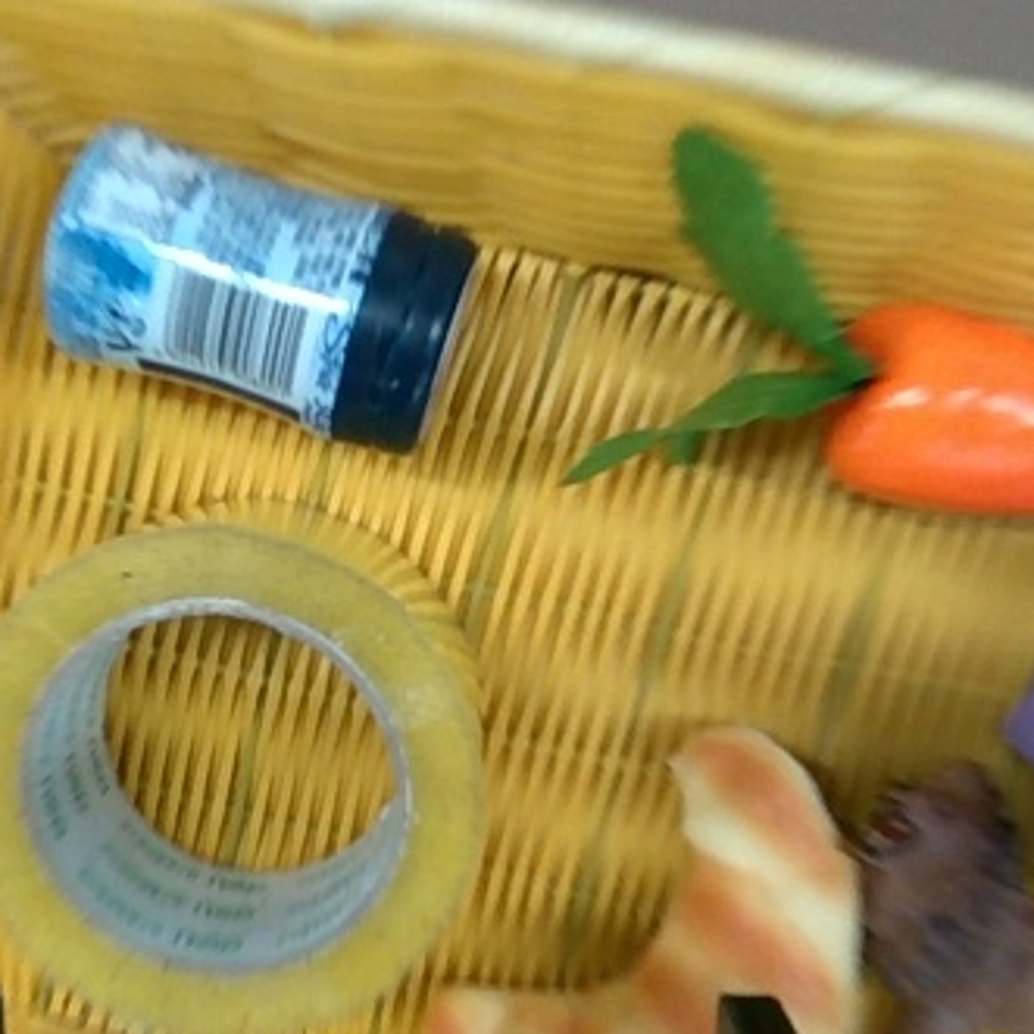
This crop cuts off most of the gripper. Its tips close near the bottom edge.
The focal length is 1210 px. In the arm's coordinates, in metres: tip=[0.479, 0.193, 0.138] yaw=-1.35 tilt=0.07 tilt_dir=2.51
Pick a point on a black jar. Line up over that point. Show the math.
Black jar: pixel (260, 288)
Spot straight below the gripper: (415, 813)
Error right in the image ~ -0.029 m
Error up in the image ~ 0.104 m
Image right, in the arm's axes = (cos(yaw), sin(yaw)) = (cos(-1.35), sin(-1.35)) = (0.219, -0.976)
Image up, in the arm's axes = (-sin(yaw), cos(yaw)) = (0.976, 0.219)
Move = error right * image right + error up * image up = -0.029 * (0.219, -0.976) + 0.104 * (0.976, 0.219) = (0.095, 0.051) m
Target = tip + move = (0.479, 0.193) + (0.095, 0.051) = (0.574, 0.244) m
Distance to move = sqrt(0.095**2 + 0.051**2) = 0.108 m
Lined up already (within 0.02 m)? 0.108 >= 0.02, so no
